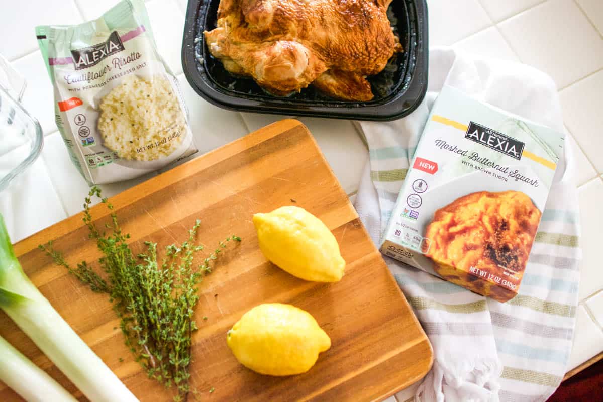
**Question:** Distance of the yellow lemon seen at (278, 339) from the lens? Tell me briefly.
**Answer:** Looking through the camera, the yellow lemon seen at (278, 339) is about 57.8 centimeters away.

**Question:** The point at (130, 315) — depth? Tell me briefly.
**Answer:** The point at (130, 315) has a depth from the camera of 63.7 centimeters.

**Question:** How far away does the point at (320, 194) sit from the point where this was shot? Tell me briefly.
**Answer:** Looking through the camera, the point at (320, 194) is about 67.1 centimeters away.

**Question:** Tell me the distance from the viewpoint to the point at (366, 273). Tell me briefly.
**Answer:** The camera is separated from the point at (366, 273) by 65.1 centimeters.

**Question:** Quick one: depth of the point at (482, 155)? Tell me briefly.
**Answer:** In camera coordinates, the point at (482, 155) has a depth of 67.5 centimeters.

